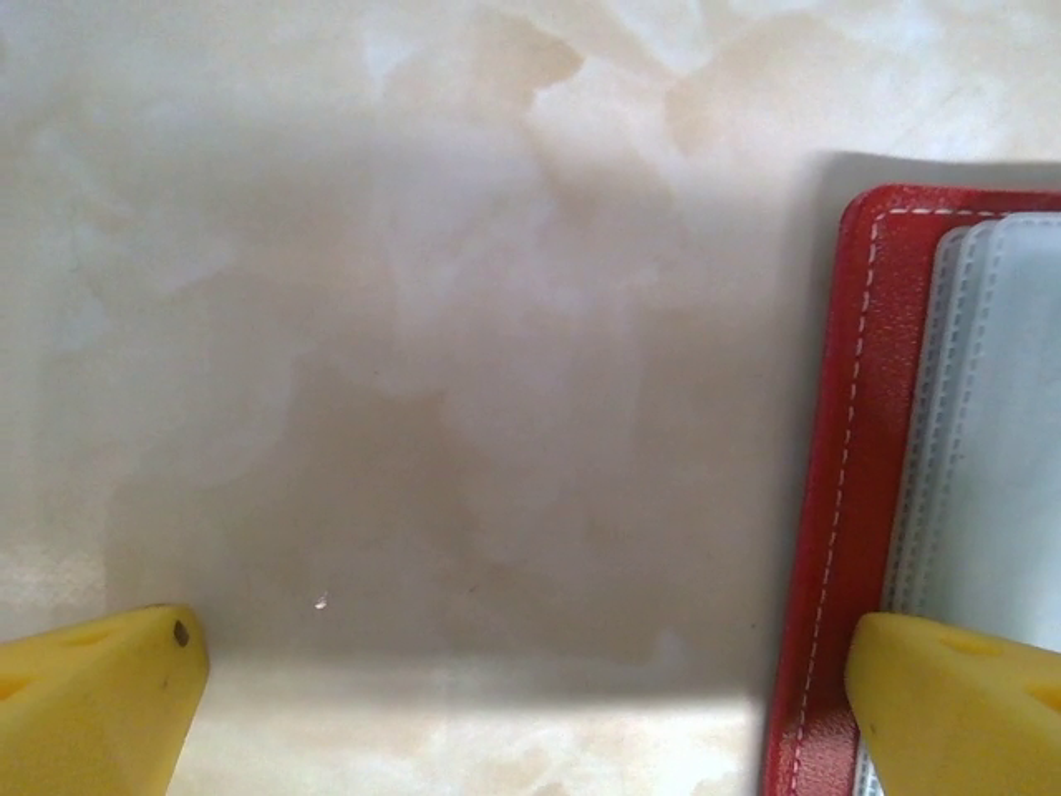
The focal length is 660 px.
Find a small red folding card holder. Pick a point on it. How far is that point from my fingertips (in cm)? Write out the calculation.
Where the fingertips would meet: pixel (525, 641), depth ≈ 9.4 cm
Small red folding card holder: pixel (892, 228), depth ≈ 8.3 cm
Ahead = object depth - fingertip depth = 8.3 - 9.4 = -1.1 cm
Right of the fingertips ≈ 4.7 cm
Down from the fingertips ≈ -5.7 cm
Total distance = √(ahead² + right² + down²) = √((-1.1)² + 4.7² + (-5.7)²) = 7.5 cm
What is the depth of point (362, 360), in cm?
8.8
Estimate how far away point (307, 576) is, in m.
0.093
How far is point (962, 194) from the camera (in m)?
0.082
